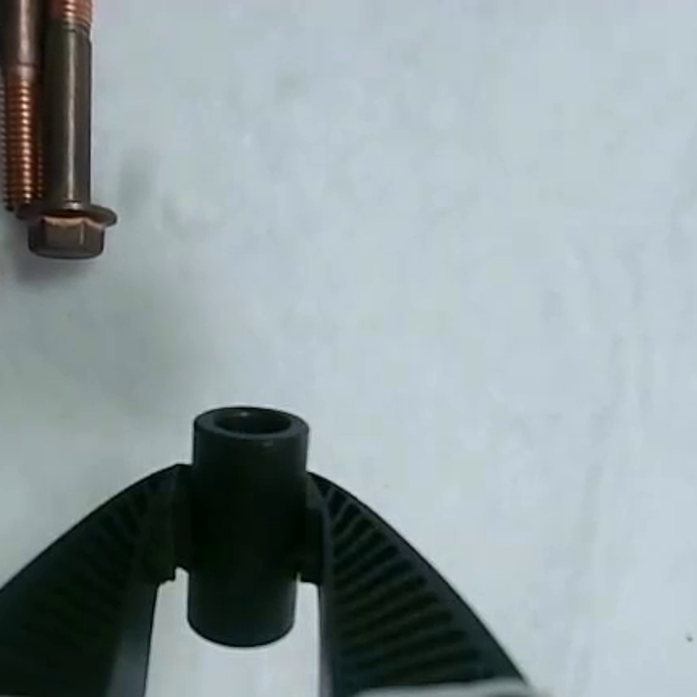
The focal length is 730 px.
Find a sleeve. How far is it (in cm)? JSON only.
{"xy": [246, 518], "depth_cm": 12.3}
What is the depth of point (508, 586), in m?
0.170
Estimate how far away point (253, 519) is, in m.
0.123
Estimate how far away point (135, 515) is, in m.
0.119
